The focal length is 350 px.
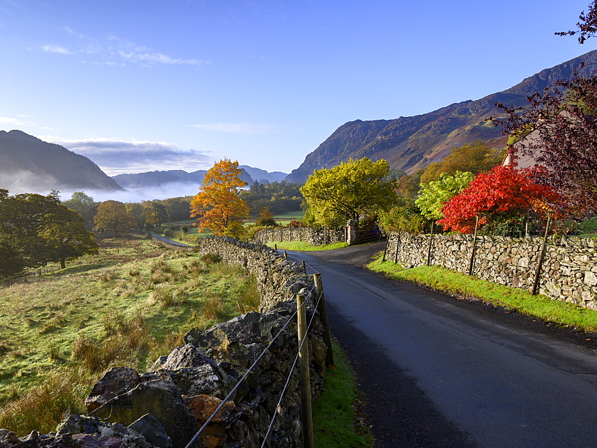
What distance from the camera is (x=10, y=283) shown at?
103 feet

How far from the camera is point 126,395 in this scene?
2.82m

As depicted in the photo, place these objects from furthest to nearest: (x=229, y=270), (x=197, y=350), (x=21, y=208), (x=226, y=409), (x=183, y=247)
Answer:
1. (x=183, y=247)
2. (x=21, y=208)
3. (x=229, y=270)
4. (x=197, y=350)
5. (x=226, y=409)

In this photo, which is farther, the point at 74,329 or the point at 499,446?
the point at 74,329

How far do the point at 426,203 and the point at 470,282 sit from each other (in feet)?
25.2

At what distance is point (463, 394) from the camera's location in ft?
22.0

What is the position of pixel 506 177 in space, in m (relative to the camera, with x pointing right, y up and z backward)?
(10.22, 2.26, -17.63)

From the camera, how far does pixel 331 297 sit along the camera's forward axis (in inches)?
620

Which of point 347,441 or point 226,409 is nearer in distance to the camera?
point 226,409

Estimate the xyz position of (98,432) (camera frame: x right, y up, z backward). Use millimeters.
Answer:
(-1323, -1376, -2297)

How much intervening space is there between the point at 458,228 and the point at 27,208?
46805 mm

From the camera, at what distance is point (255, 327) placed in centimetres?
566

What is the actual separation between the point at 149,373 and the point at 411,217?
22.8 metres

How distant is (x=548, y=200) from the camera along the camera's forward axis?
1471 cm

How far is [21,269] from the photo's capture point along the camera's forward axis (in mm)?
33653

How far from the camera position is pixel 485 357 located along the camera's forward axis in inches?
331

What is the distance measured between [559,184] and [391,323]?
22.0 feet

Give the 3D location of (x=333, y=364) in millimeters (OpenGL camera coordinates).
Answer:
(789, -3149, -7946)

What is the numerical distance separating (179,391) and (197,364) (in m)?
0.80

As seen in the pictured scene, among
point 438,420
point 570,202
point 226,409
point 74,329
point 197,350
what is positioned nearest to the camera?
point 226,409

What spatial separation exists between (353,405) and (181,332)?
7.01m

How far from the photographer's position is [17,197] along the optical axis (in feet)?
134

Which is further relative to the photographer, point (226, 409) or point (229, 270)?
point (229, 270)
